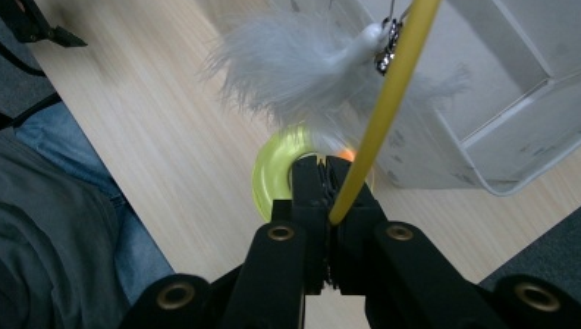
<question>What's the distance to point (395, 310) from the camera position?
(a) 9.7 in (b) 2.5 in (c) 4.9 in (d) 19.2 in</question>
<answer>(b) 2.5 in</answer>
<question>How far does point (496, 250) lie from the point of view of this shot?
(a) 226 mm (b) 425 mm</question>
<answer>(b) 425 mm</answer>
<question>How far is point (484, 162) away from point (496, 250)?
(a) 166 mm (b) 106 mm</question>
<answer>(a) 166 mm</answer>
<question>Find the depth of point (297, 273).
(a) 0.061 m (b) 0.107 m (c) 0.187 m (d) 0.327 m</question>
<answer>(a) 0.061 m</answer>
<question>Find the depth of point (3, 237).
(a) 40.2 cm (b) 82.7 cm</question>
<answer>(a) 40.2 cm</answer>
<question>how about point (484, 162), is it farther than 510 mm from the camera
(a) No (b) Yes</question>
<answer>(a) No</answer>
